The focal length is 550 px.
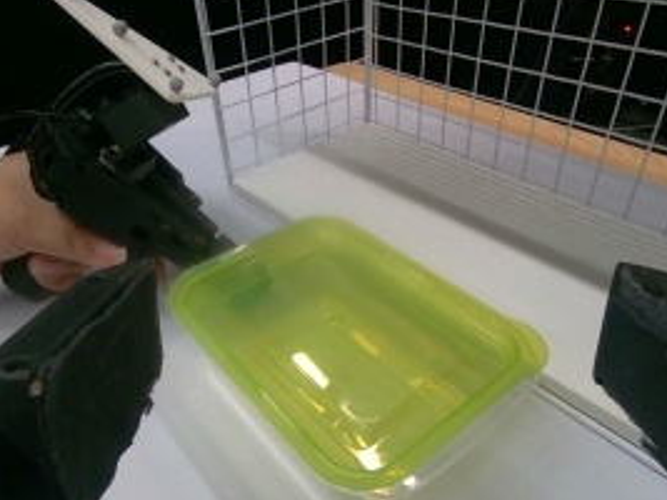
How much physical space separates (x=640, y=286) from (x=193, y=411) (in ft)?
0.744

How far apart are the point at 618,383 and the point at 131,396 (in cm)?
7.8

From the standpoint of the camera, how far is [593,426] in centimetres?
24.8

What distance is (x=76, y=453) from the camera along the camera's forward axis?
6.7 cm

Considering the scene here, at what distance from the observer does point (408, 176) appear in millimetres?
420

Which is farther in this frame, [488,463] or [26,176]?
[26,176]

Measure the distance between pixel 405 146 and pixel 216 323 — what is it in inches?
10.20

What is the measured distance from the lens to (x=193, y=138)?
521mm

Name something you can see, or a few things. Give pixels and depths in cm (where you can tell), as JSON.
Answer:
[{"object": "lime-green lid", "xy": [358, 341], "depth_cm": 28.2}, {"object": "white wire basket", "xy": [493, 51]}]

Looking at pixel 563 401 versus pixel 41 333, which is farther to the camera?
pixel 563 401

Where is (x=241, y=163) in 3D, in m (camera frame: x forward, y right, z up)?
(0.472, -0.080, 0.075)

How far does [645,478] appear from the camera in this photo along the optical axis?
22.9 centimetres

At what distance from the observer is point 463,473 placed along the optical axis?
0.766 feet

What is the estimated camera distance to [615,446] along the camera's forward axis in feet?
0.794

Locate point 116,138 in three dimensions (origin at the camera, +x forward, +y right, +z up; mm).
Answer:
(265, -106, 54)

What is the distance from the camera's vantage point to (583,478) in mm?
230

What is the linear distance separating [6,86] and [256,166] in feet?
1.694

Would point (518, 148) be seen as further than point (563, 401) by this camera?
Yes
